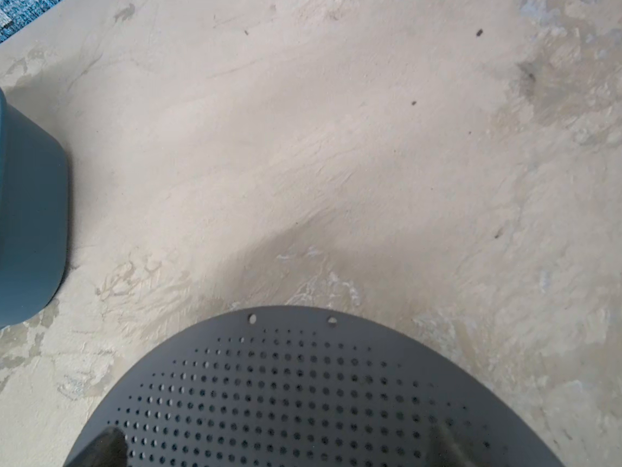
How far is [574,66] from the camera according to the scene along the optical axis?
20.4cm

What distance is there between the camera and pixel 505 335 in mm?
175

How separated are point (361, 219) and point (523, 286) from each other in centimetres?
8.1

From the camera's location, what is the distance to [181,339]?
0.462 feet

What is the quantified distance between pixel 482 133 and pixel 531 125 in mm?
22

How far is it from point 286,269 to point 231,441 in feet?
0.32

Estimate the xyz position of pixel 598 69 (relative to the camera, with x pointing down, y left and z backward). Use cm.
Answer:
(-7.6, -14.2, -20.0)

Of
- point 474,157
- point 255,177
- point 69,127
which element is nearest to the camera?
point 474,157

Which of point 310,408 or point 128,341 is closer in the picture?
point 310,408

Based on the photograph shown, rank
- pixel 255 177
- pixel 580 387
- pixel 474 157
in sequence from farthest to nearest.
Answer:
pixel 255 177
pixel 474 157
pixel 580 387

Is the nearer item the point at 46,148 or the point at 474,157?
the point at 474,157

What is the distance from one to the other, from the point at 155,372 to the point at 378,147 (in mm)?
160

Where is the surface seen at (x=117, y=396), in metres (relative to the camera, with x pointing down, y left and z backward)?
(0.062, 0.079, -0.141)

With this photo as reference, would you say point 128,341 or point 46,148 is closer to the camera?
point 128,341

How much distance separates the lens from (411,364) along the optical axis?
0.12 meters

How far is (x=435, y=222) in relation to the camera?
19.7cm

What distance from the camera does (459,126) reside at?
0.685ft

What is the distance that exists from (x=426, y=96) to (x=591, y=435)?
0.17 m

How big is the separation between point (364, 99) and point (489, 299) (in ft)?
0.42

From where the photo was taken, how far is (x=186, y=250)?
0.752ft

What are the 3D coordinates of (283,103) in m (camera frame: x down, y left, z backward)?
(-0.079, 0.019, -0.243)

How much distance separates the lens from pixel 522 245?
0.604ft

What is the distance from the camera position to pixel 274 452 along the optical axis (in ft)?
0.40
